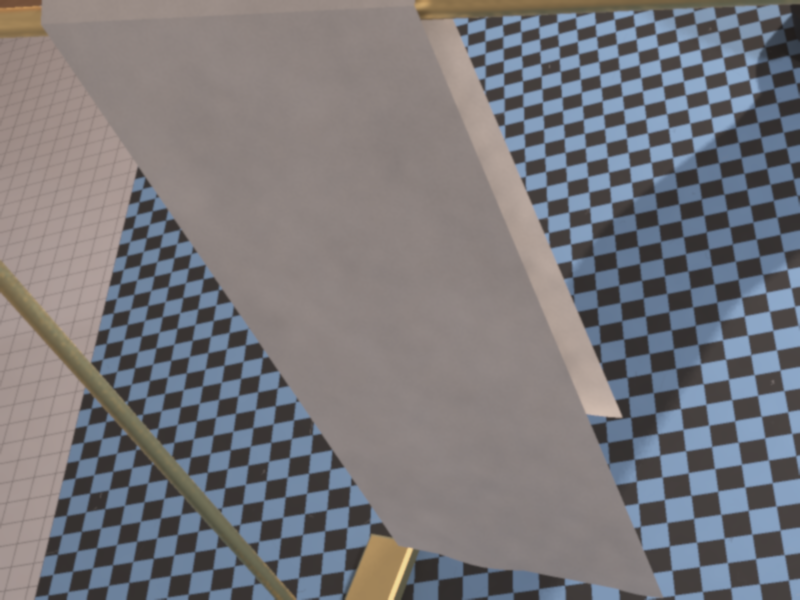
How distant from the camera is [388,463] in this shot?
19.27 inches

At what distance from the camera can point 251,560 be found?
2.133ft

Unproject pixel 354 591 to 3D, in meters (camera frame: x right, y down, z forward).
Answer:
(-0.026, 0.167, 0.766)

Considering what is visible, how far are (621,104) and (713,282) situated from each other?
188 mm

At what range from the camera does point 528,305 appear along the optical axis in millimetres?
376

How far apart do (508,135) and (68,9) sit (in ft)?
2.152

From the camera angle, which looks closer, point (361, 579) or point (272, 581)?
point (272, 581)

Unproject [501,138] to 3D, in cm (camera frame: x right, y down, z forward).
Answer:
(2.6, -4.2, 34.6)

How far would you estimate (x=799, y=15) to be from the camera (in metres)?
0.907

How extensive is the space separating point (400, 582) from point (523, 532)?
0.282 meters

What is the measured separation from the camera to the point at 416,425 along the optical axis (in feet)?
1.496

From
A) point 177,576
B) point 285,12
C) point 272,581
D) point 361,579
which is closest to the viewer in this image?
point 285,12

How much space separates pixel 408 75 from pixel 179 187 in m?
0.102

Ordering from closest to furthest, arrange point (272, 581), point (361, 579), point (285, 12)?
point (285, 12) → point (272, 581) → point (361, 579)

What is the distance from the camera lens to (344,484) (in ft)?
2.731

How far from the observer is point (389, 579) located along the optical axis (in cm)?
76.2

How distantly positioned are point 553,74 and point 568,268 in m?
0.197

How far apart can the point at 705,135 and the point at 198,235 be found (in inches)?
22.71

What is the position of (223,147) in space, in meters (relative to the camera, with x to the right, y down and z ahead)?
(-0.049, -0.042, 0.369)

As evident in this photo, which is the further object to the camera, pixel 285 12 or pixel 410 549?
pixel 410 549

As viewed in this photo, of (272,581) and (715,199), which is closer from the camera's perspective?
(272,581)

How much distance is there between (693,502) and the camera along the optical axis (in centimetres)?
73.9

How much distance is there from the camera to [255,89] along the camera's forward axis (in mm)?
344
